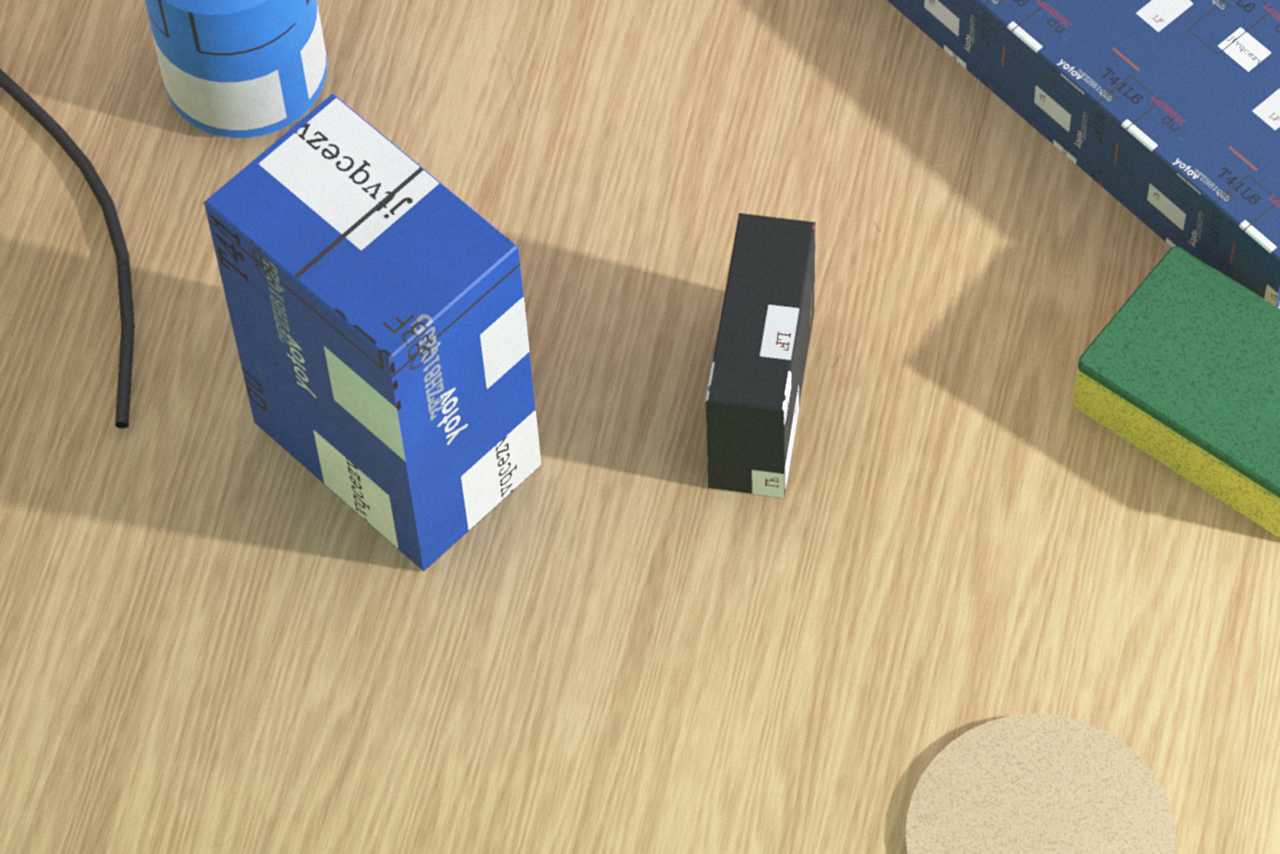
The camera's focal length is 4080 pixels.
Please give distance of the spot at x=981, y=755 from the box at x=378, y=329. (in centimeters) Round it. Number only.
27
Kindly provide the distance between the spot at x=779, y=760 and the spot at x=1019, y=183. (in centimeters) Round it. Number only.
26
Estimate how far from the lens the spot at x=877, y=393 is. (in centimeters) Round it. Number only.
155
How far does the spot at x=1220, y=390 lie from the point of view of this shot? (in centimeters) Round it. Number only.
151
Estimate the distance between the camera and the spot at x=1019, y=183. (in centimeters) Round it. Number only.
159
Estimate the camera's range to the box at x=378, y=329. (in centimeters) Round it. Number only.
139
